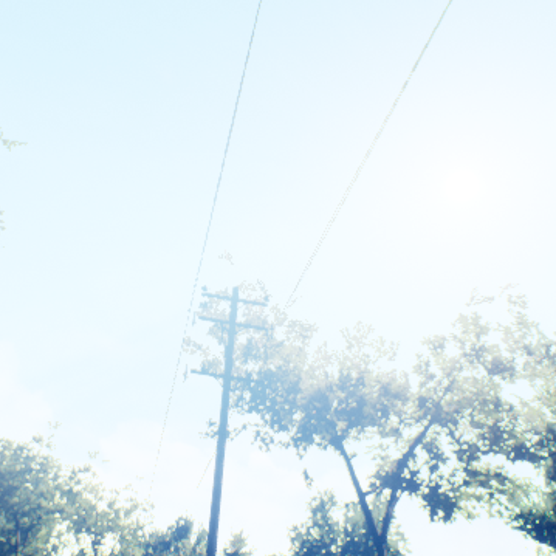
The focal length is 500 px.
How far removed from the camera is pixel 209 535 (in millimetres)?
11219

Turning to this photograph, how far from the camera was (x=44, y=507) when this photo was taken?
185ft

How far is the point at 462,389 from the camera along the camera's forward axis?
2355 centimetres

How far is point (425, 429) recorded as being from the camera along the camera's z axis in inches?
924

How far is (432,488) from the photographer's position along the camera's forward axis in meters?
20.2

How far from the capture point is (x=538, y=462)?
128ft

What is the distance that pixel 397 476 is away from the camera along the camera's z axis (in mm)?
22236

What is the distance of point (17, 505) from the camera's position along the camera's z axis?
56.1 meters

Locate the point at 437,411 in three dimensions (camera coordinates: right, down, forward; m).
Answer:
(6.37, 5.54, 22.18)

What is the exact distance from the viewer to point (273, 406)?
21326 mm
